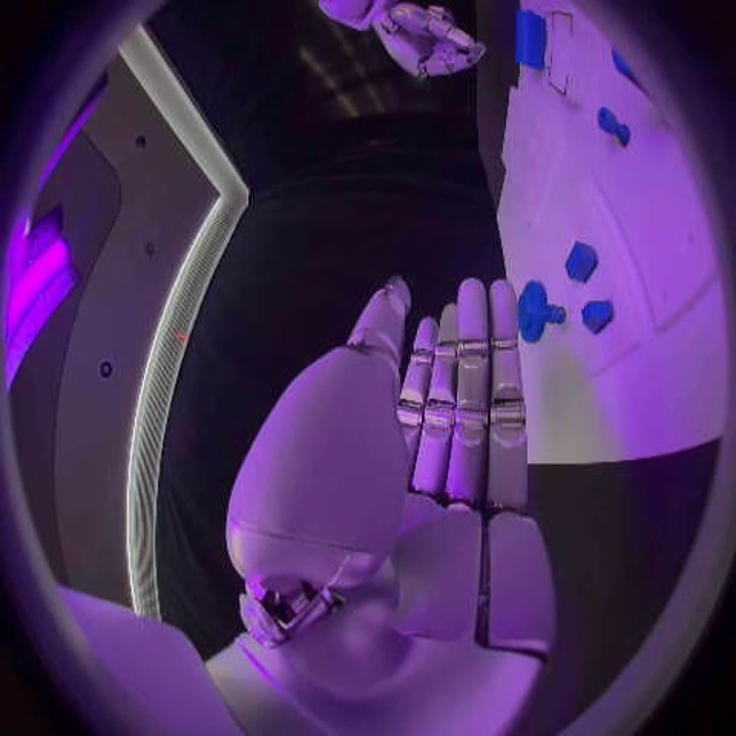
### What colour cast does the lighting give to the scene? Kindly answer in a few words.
A strong purple cast.

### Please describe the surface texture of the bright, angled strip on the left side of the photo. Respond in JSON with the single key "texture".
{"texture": "fine parallel ridges or lines"}

### Could you tell me how far apart the spot at x=534, y=312 and pixel x=315, y=181 really are? No need to be exact. Say it as you would aloud.
One hundred fifty centimetres

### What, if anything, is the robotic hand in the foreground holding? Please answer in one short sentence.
The robotic hand in the foreground does not appear to be holding anything.

### What's the distance to pixel x=315, y=181 from the camera position? No need to be exact. Say it as you would aloud.
One hundred eighteen centimetres

### which one closer to camera, pixel x=269, y=292 or the spot at x=534, y=312?
The spot at x=534, y=312

### how far away is pixel x=204, y=345 from pixel x=433, y=307
No need to be exact. Say it as you would aloud.
One hundred twenty-three centimetres

